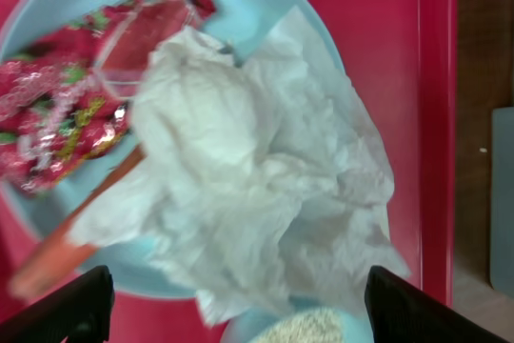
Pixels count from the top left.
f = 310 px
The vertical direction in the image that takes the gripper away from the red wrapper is down.
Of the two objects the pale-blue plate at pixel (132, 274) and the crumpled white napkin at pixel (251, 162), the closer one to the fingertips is the crumpled white napkin.
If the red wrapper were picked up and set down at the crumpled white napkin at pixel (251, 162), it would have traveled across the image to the right.
